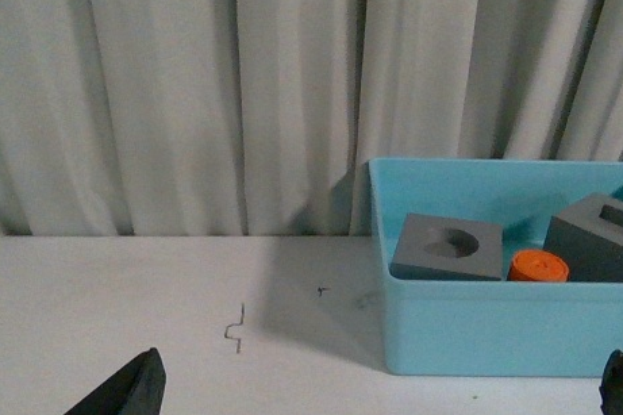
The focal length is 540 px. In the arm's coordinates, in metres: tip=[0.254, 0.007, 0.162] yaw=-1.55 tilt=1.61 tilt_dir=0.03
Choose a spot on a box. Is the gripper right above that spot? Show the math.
Box: pixel (539, 323)
Where the gripper would land: below the image
Gap right in the image ≈ 0.165 m
Gap up in the image ≈ 0.261 m
Image right, in the arm's axes = (cos(yaw), sin(yaw)) = (cos(-1.55), sin(-1.55)) = (0.021, -1.000)
Image up, in the arm's axes = (-sin(yaw), cos(yaw)) = (1.000, 0.021)
Move = gap right × image right + gap up × image up = 0.165 × (0.021, -1.000) + 0.261 × (1.000, 0.021) = (0.264, -0.160) m
Target = tip + move = (0.254, 0.007) + (0.264, -0.160) = (0.518, -0.153) m
Length of the move = √(0.264² + (-0.160)²) = 0.309 m
Lined up (within 0.02 m)? 0.309 ≥ 0.02, so no
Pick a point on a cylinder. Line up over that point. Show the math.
Cylinder: pixel (539, 265)
Where the gripper would land: below the image
Gap right in the image ≈ 0.187 m
Gap up in the image ≈ 0.329 m
Image right, in the arm's axes = (cos(yaw), sin(yaw)) = (cos(-1.55), sin(-1.55)) = (0.021, -1.000)
Image up, in the arm's axes = (-sin(yaw), cos(yaw)) = (1.000, 0.021)
Move = gap right × image right + gap up × image up = 0.187 × (0.021, -1.000) + 0.329 × (1.000, 0.021) = (0.333, -0.180) m
Target = tip + move = (0.254, 0.007) + (0.333, -0.180) = (0.587, -0.173) m
Length of the move = √(0.333² + (-0.180)²) = 0.379 m
Lined up to begin with (within 0.02 m)? 0.379 ≥ 0.02, so no
